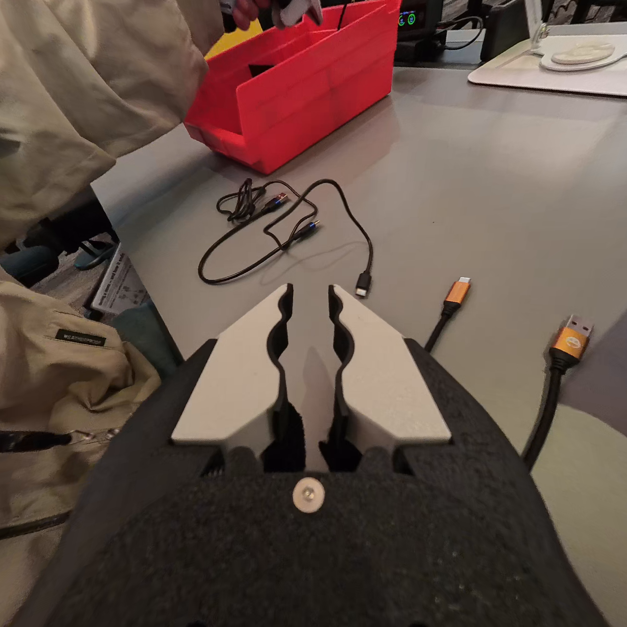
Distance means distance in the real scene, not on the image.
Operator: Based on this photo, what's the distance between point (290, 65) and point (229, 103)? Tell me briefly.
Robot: Around 20.6 cm.
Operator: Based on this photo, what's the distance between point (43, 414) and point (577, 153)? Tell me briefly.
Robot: Around 53.3 cm.
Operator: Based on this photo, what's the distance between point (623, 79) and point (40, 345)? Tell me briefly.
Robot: Around 65.3 cm.
